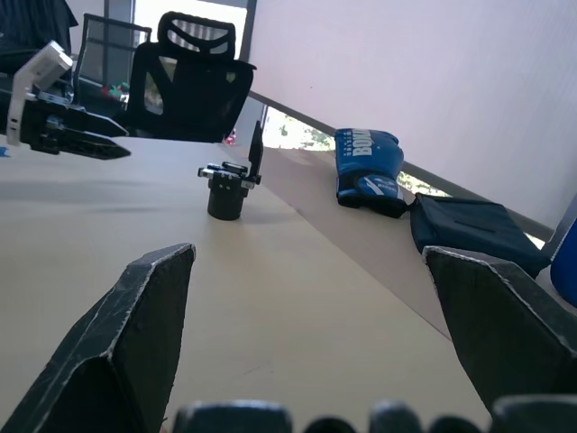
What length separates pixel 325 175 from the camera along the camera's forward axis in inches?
31.37

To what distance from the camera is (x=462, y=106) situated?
2.924 feet

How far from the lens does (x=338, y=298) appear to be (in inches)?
14.71

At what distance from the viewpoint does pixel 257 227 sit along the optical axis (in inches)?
18.80

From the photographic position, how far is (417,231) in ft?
1.876

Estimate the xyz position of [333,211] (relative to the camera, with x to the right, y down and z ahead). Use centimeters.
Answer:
(7.4, -0.5, 60.6)

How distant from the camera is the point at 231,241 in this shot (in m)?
0.428

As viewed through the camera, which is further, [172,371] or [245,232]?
[245,232]

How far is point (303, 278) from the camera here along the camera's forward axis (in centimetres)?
39.2

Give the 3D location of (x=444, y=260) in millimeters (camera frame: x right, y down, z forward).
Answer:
(41, 12, 92)

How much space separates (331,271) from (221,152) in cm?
45.1

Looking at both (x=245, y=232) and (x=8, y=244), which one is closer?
(x=8, y=244)

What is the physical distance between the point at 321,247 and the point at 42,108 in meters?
0.362

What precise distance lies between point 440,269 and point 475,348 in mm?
22

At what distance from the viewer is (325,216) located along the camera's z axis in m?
0.570

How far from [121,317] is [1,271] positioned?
0.314m

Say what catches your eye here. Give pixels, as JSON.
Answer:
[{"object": "black office chair", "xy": [194, 76]}]

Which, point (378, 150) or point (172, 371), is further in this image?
point (378, 150)
